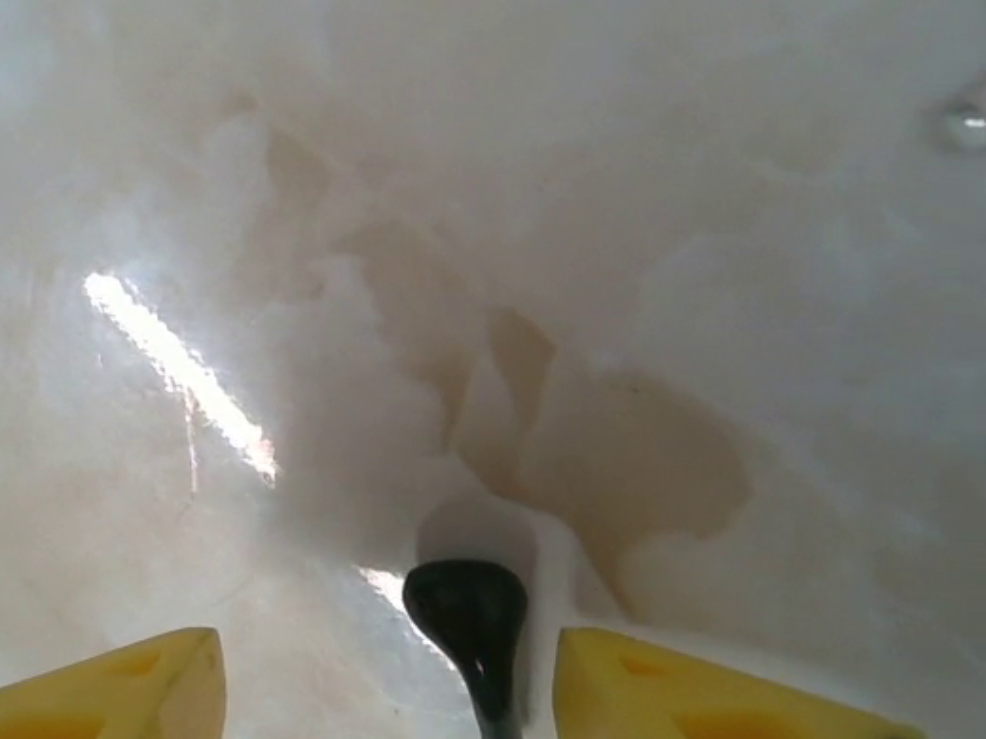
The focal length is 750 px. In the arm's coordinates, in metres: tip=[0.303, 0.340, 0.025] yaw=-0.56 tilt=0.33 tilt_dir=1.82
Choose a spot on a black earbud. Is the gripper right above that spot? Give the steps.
Black earbud: pixel (469, 626)
Spot straight below the gripper: (406, 623)
Offset right in the picture ≈ 0.009 m
Offset up in the picture ≈ 0.002 m
Picture right, in the arm's axes = (cos(yaw), sin(yaw)) = (cos(-0.56), sin(-0.56)) = (0.847, -0.531)
Picture up, in the arm's axes = (-sin(yaw), cos(yaw)) = (0.531, 0.847)
Move = offset right × picture right + offset up × picture up = 0.009 × (0.847, -0.531) + 0.002 × (0.531, 0.847) = (0.009, -0.003) m
Goal = tip + move = (0.303, 0.340) + (0.009, -0.003) = (0.312, 0.337) m
Distance to move = √(0.009² + (-0.003)²) = 0.009 m
Lined up (within 0.02 m)? 0.009 < 0.02, so yes
